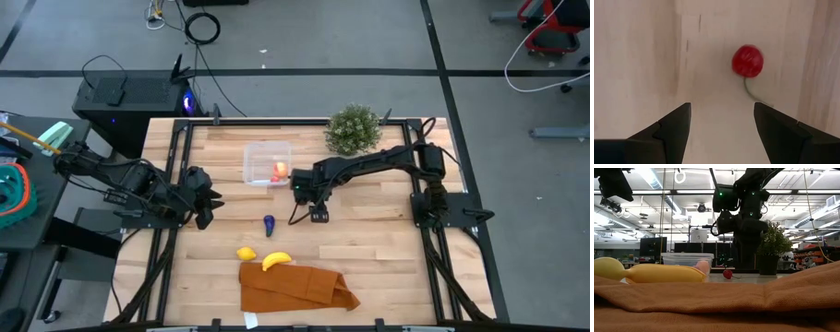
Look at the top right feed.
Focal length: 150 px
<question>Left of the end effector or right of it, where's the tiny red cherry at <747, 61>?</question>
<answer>right</answer>
